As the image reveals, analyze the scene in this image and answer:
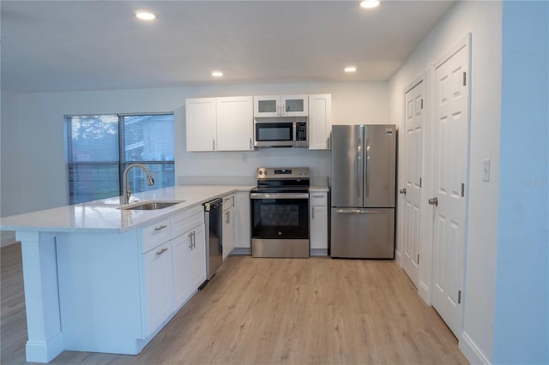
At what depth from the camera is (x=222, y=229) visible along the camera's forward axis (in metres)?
3.85

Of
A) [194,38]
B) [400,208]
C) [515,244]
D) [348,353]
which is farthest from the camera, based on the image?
[400,208]

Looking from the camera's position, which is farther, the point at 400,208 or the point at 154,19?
the point at 400,208

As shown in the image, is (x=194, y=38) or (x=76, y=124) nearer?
(x=194, y=38)

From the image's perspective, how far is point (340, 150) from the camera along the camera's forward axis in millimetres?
4160

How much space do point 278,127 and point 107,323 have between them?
9.90 feet

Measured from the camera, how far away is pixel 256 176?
4.82 metres

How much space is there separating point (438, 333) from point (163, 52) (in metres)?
3.40

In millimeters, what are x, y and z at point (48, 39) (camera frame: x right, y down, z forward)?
(-1968, -1243, 2963)

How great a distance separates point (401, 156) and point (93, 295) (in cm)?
330

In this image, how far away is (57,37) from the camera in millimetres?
2906

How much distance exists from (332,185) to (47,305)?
3070 mm

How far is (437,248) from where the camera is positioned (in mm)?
2723

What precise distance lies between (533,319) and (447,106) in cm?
147

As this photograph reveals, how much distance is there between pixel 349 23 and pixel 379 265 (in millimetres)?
2698

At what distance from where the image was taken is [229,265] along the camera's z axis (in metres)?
4.10

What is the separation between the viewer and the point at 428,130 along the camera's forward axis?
2.91 metres

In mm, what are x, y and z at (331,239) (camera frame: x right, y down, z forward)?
(719, 719, 4289)

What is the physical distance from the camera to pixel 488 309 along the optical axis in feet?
6.10

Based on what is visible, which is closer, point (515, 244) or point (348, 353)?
point (515, 244)

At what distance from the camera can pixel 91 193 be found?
17.6 feet

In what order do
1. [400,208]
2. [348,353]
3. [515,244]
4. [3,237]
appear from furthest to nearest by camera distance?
[3,237], [400,208], [348,353], [515,244]

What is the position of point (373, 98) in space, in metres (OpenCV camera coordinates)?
(1.37, -1.16, 4.72)
